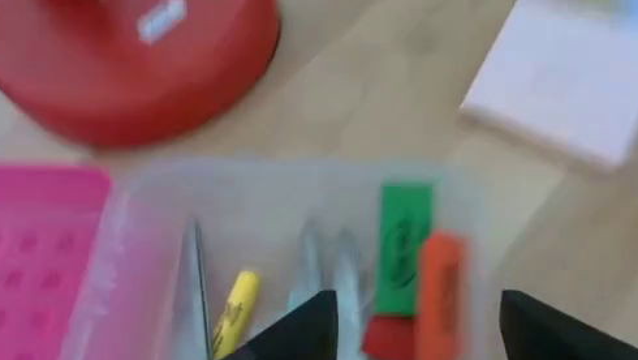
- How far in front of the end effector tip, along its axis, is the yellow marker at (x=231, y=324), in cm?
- 3.9 cm
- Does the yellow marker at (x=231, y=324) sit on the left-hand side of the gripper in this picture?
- yes
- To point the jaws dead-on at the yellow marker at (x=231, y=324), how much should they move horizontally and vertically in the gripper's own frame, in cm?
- left: 6.7 cm, then down: 2.8 cm
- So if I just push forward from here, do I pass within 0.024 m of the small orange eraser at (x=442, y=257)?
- yes
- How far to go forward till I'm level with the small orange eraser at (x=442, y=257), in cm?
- 3.6 cm
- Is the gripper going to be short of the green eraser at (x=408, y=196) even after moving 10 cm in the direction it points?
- no
